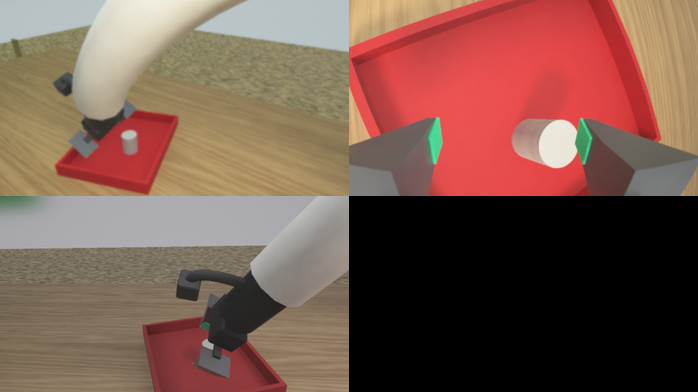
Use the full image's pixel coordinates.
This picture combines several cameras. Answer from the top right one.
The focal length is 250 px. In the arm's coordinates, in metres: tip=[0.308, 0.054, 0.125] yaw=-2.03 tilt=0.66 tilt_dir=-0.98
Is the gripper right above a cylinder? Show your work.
Cylinder: pixel (545, 141)
Going straight down, the gripper lands at: (472, 124)
Offset right in the image ≈ 0.042 m
Offset up in the image ≈ -0.010 m
Image right, in the arm's axes = (cos(yaw), sin(yaw)) = (cos(-2.03), sin(-2.03)) = (-0.443, -0.896)
Image up, in the arm's axes = (-sin(yaw), cos(yaw)) = (0.896, -0.443)
Move = offset right × image right + offset up × image up = 0.042 × (-0.443, -0.896) + (-0.010) × (0.896, -0.443) = (-0.028, -0.033) m
Goal = tip + move = (0.308, 0.054) + (-0.028, -0.033) = (0.280, 0.021) m
Distance to move = √((-0.028)² + (-0.033)²) = 0.043 m
Lined up (within 0.02 m)? 0.043 ≥ 0.02, so no
